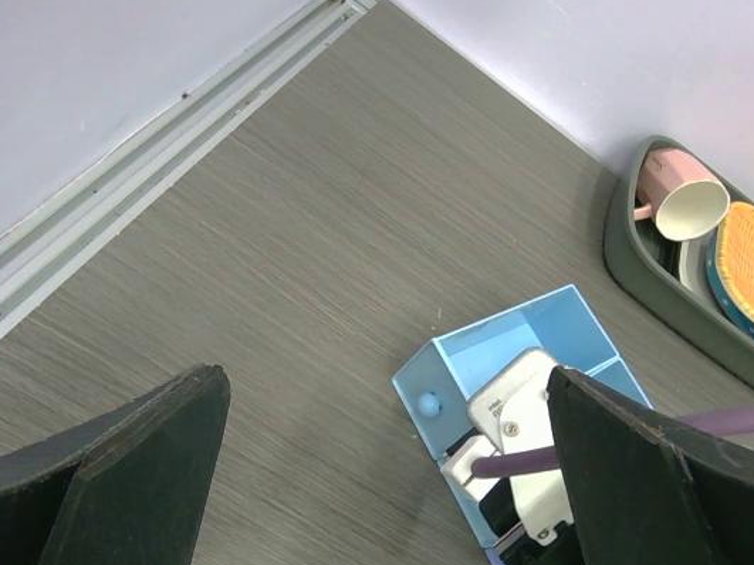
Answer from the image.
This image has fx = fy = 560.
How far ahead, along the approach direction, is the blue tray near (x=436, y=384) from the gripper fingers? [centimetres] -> Around 13.7 centimeters to go.
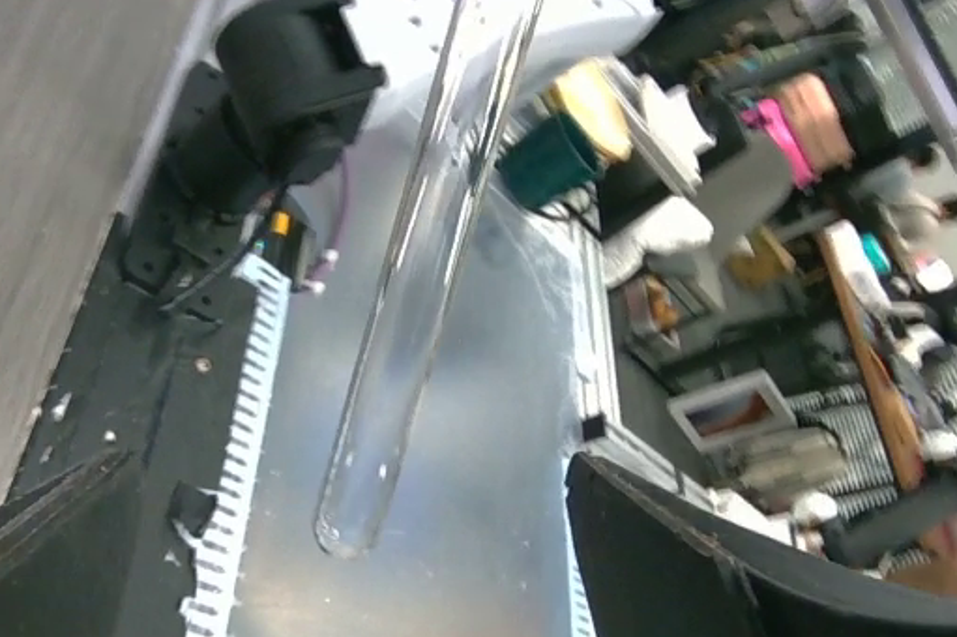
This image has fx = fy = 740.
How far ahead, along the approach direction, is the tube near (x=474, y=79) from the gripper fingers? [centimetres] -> Around 4.3 centimeters to go.
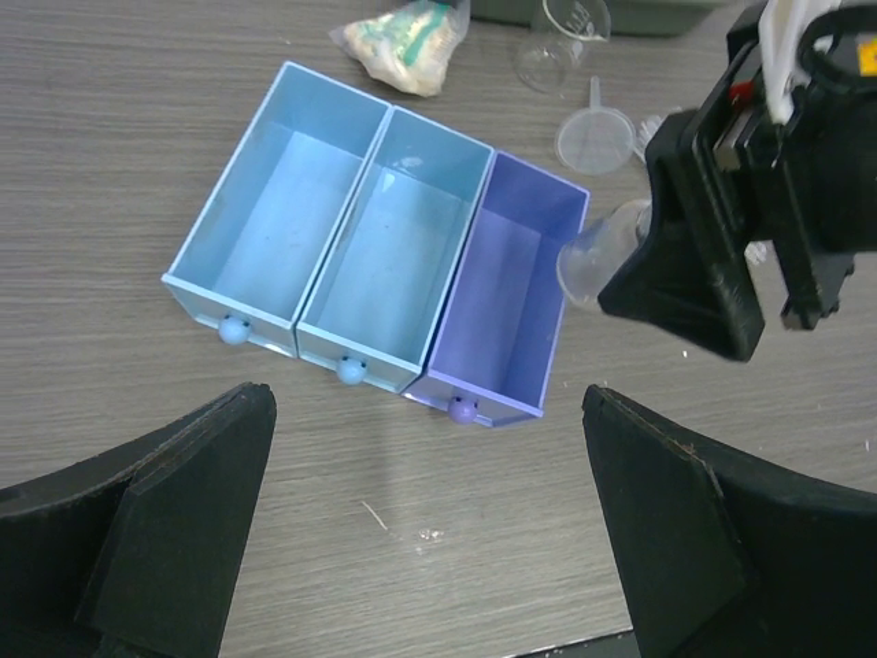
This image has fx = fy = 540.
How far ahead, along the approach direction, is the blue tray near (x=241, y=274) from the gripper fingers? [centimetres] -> Around 18.6 centimeters to go.
